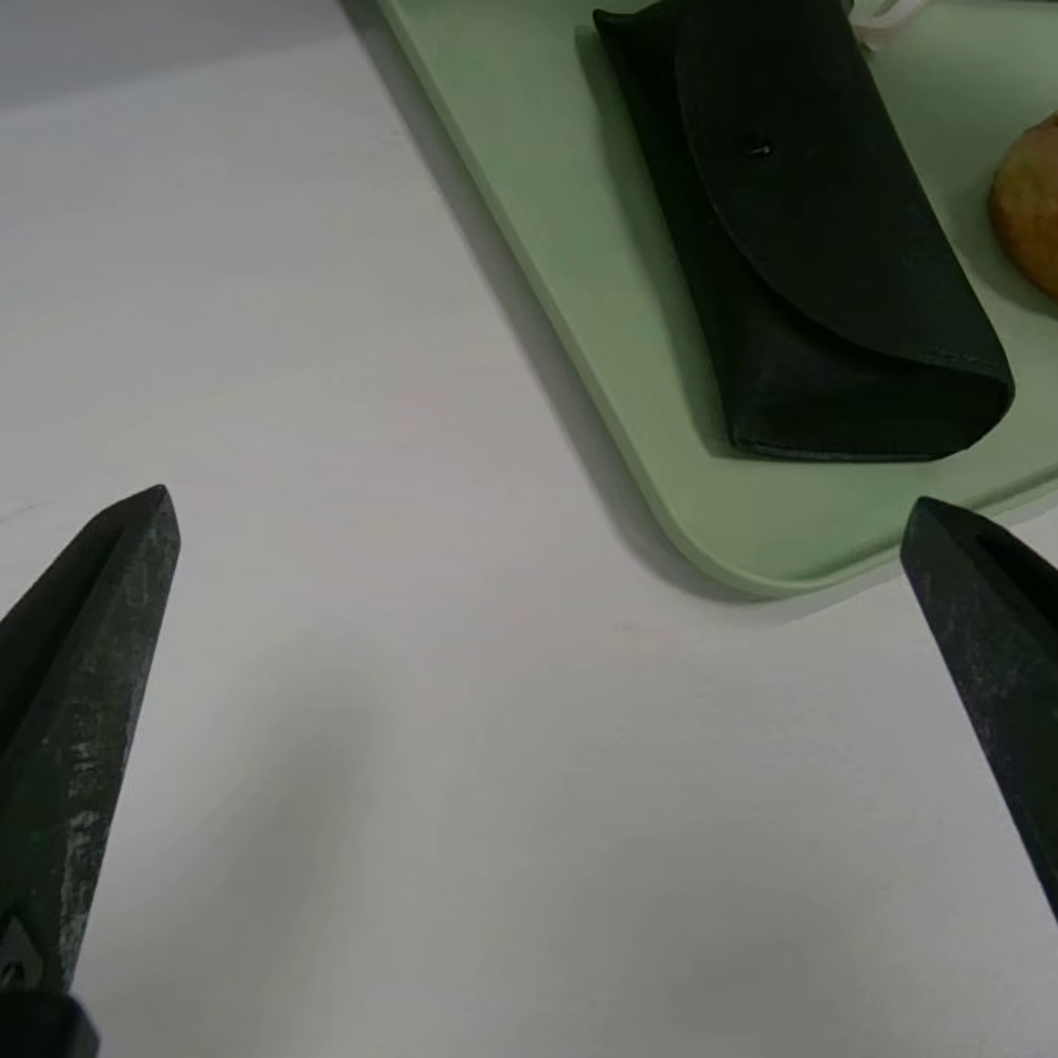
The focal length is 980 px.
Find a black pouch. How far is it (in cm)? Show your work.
Pixel: (850, 336)
Edge pixels: (681, 263), (920, 185)
Span in the image = sqrt((920 - 681)**2 + (263 - 185)**2) = 251 px
Actual span ~ 6.7 cm
Distance from the camera = focal length * actual span / span in the image = 980 * 6.7 / 251 = 26.2 cm
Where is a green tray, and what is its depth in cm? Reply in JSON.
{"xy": [783, 526], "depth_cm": 26.2}
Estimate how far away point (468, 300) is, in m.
0.279
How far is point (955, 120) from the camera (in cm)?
33.4
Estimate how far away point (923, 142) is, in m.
0.328
